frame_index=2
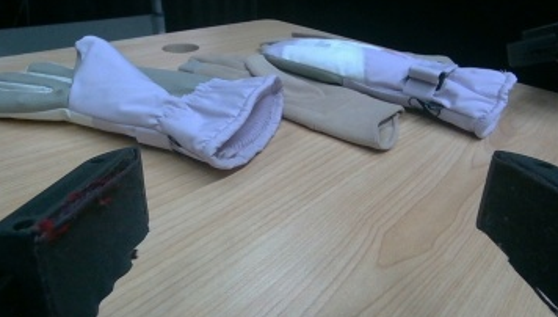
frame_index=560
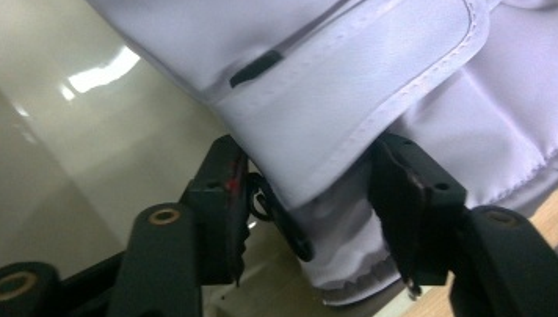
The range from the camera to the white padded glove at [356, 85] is 75 mm.
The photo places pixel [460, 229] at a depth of 68 mm.
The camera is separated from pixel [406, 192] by 73 mm.
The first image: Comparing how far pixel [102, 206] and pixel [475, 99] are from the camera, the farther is pixel [475, 99].
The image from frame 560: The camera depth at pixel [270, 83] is 72 mm.
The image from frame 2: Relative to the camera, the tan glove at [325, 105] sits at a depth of 303 mm.
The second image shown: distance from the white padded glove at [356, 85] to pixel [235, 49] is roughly 27 mm
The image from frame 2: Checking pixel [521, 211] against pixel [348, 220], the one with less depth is pixel [521, 211].
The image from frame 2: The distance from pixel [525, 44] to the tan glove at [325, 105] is 210 mm.
